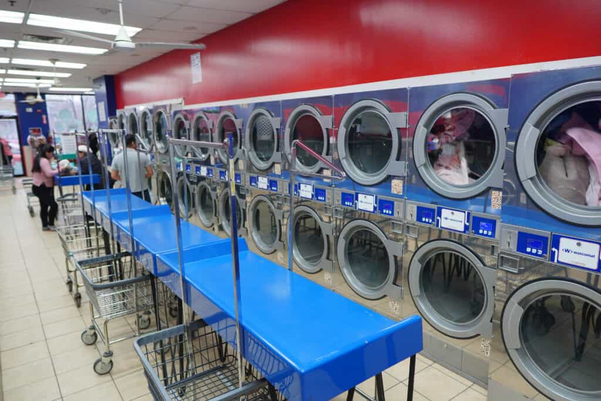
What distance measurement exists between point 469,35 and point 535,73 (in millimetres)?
1034

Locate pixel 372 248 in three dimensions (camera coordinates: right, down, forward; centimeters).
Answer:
(64, 42, 348)

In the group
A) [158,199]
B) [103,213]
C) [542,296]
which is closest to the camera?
[542,296]

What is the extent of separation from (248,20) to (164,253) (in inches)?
145

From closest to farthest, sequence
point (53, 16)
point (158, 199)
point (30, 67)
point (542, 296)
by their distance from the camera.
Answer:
point (542, 296) → point (53, 16) → point (158, 199) → point (30, 67)

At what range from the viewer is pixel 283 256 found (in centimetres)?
419

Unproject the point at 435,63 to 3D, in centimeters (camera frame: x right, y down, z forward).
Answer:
(105, -106, 304)

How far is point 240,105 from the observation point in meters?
4.41

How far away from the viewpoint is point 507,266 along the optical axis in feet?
7.08

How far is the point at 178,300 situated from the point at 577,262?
228 cm

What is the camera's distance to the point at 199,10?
15.2 feet

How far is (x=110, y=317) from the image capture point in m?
2.91

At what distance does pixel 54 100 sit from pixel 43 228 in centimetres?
1000

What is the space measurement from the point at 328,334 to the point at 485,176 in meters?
1.49

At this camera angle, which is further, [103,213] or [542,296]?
[103,213]

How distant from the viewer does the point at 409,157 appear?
108 inches

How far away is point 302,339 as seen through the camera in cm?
146

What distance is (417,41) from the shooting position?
3.12 metres

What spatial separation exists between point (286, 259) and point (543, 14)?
296 cm

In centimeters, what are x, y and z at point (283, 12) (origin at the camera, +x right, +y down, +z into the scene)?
(-20, -213, 444)

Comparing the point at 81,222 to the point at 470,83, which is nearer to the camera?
the point at 470,83

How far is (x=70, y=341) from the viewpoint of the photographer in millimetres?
3430

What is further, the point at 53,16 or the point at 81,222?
the point at 81,222
